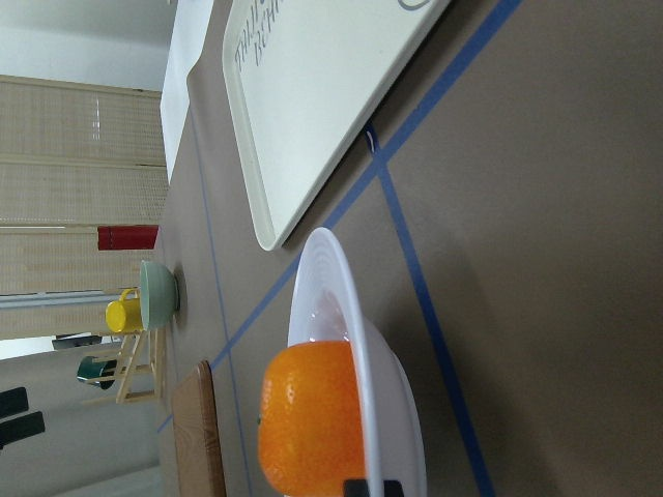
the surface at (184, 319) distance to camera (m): 0.857
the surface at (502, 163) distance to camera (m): 0.205
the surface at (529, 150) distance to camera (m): 0.192
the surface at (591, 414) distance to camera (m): 0.172
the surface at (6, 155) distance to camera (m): 1.934
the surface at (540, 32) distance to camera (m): 0.186
